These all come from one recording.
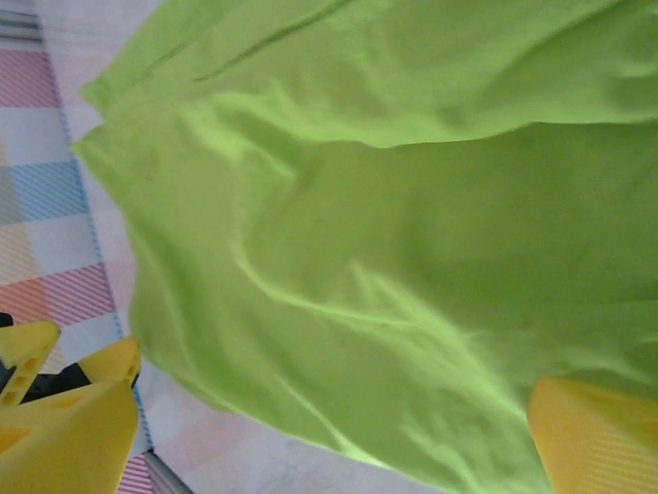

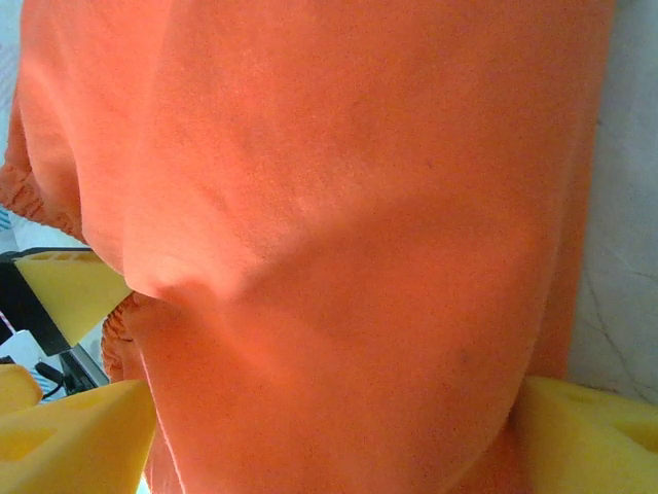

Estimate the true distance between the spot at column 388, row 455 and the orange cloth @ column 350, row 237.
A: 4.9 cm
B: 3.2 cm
A
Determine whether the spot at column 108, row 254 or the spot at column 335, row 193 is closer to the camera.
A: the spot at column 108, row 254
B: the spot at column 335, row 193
B
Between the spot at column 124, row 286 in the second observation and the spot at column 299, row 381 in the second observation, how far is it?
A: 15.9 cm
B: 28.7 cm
A
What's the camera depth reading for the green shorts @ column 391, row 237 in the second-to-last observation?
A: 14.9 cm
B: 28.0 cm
A
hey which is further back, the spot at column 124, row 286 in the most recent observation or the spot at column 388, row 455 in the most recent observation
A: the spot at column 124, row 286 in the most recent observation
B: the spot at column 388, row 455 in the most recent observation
A
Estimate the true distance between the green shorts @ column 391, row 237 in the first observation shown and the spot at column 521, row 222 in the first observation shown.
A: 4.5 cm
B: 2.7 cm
A
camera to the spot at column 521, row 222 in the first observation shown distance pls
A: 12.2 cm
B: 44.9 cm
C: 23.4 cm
A
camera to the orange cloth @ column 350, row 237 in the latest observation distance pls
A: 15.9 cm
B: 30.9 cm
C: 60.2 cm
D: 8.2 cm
D
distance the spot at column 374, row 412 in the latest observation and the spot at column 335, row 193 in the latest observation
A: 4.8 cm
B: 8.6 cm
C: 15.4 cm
A
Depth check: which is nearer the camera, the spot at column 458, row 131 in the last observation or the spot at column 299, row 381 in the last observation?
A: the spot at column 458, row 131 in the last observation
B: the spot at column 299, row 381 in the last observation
A
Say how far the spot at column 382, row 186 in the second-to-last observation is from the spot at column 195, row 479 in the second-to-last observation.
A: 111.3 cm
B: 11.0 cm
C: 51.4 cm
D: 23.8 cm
C
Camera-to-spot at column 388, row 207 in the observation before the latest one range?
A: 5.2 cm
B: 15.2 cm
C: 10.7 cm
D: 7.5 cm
B
